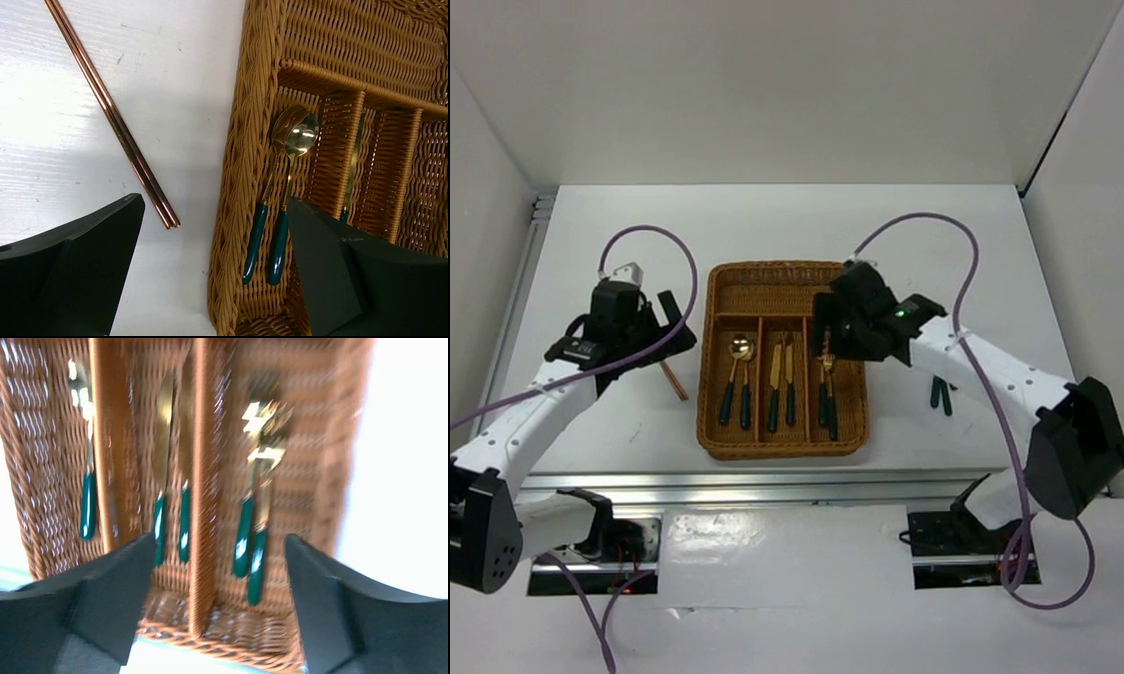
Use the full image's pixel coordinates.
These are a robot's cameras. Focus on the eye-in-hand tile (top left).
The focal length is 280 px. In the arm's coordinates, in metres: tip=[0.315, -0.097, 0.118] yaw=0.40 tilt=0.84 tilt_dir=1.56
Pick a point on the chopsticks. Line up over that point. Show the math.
Chopsticks: at (115, 123)
Spot straight below the gripper: (168, 173)
Offset right in the image ≈ -0.043 m
Offset up in the image ≈ 0.044 m
Image right, in the arm's axes = (cos(yaw), sin(yaw)) = (cos(0.40), sin(0.40)) = (0.921, 0.389)
Image up, in the arm's axes = (-sin(yaw), cos(yaw)) = (-0.389, 0.921)
Move = offset right × image right + offset up × image up = -0.043 × (0.921, 0.389) + 0.044 × (-0.389, 0.921) = (-0.057, 0.024) m
Target = tip + move = (0.315, -0.097) + (-0.057, 0.024) = (0.258, -0.073) m
Length of the move = √((-0.057)² + 0.024²) = 0.062 m
Lined up before moving (within 0.02 m)? 0.062 ≥ 0.02, so no
